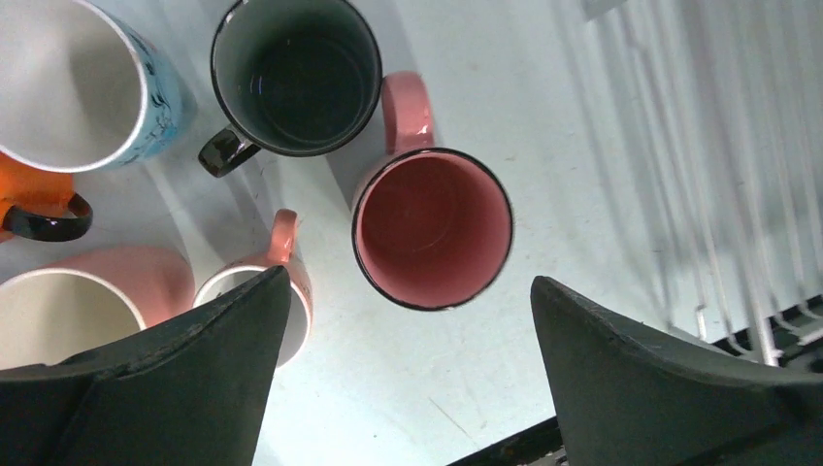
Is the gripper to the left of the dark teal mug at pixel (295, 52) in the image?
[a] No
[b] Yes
a
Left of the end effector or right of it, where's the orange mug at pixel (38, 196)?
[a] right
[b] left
b
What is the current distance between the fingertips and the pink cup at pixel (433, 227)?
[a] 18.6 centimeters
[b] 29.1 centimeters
a
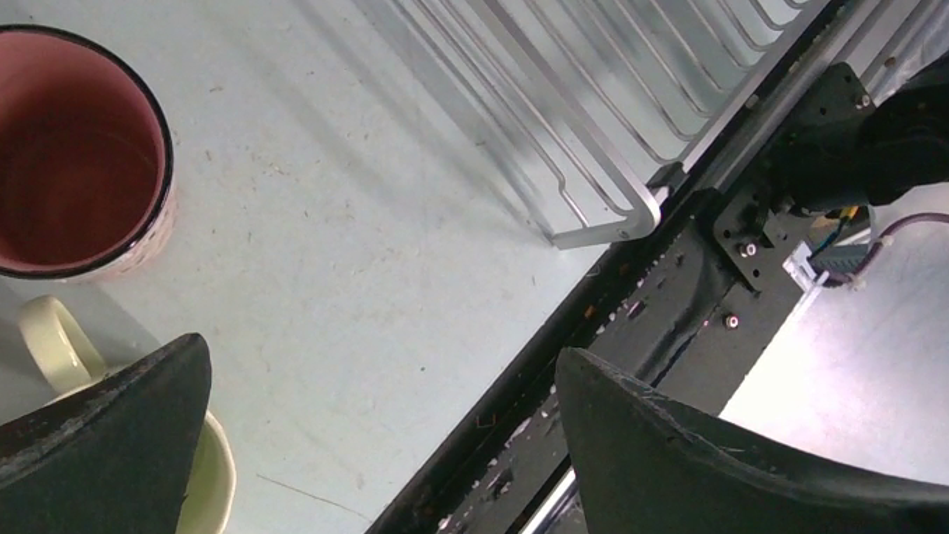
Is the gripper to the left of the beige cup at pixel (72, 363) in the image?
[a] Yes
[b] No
b
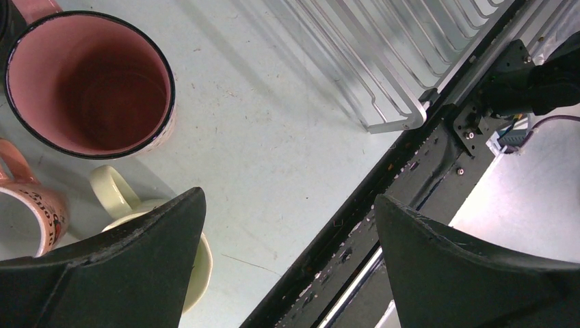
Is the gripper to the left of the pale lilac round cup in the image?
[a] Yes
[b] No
b
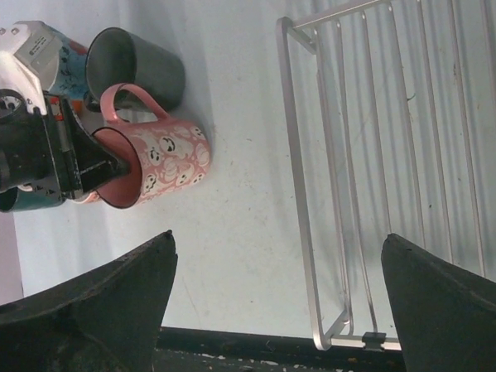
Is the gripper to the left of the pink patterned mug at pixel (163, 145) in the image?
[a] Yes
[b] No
b
